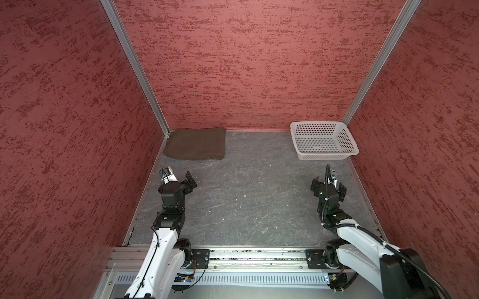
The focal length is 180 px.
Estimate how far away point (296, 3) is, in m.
0.718
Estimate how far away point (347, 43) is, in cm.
84.3
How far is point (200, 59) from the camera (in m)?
0.889
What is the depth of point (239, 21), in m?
0.760
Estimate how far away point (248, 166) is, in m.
1.059
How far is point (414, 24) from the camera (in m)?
0.732
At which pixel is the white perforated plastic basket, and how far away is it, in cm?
(332, 140), 118.1 cm
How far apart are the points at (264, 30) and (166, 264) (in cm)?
96.9
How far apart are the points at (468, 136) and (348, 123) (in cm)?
64.1
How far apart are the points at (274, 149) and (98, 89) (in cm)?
90.4
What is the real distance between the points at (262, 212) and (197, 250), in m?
0.333
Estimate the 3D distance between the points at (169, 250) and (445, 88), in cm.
103.7
